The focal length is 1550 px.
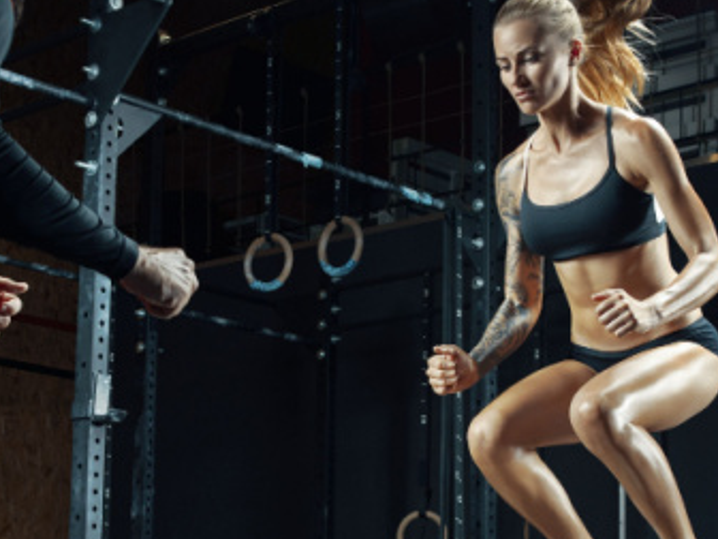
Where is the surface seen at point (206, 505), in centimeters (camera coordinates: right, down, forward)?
(-70, 108, 700)

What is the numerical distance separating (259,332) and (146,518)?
102cm

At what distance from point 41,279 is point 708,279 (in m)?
4.26

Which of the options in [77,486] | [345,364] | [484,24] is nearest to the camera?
[77,486]

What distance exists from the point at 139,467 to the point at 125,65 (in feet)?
7.05

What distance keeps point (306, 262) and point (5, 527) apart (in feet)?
6.16

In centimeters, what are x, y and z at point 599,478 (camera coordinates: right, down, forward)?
(87, 76, 567)

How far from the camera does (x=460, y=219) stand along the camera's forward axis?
527 centimetres

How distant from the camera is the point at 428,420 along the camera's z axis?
5.97 meters

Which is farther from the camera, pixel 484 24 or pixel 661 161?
pixel 484 24

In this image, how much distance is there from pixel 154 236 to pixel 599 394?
3.65 meters

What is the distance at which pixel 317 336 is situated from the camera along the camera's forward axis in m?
6.69

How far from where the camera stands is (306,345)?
6836mm

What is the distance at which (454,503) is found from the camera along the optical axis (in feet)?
16.9

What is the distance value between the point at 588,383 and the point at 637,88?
0.85 meters

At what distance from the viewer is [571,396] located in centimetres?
409

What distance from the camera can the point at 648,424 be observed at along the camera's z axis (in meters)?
4.07

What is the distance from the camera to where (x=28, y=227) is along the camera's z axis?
5.24ft

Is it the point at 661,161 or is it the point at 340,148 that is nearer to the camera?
the point at 661,161

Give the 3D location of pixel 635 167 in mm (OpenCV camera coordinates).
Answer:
(704, -258, 4023)

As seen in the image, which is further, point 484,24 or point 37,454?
point 37,454

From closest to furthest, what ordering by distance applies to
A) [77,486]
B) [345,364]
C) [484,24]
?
[77,486], [484,24], [345,364]

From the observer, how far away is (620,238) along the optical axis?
4.06 meters
